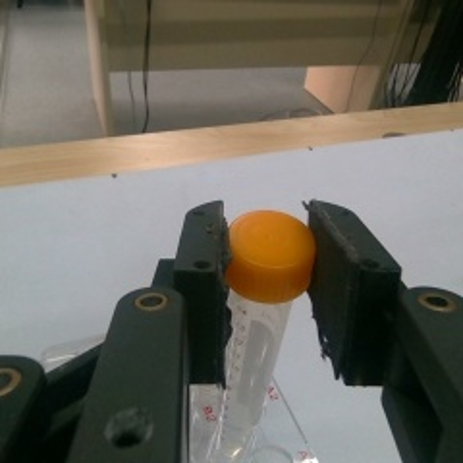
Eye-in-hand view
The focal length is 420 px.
the orange-capped tube depth (inches) ... 4
